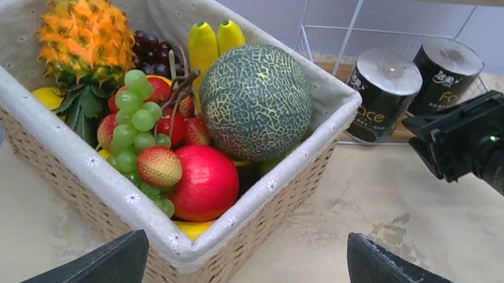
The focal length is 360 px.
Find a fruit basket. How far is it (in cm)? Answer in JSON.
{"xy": [190, 270], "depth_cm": 26.3}
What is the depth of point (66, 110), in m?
0.383
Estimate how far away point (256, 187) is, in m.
0.283
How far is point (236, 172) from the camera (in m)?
0.363
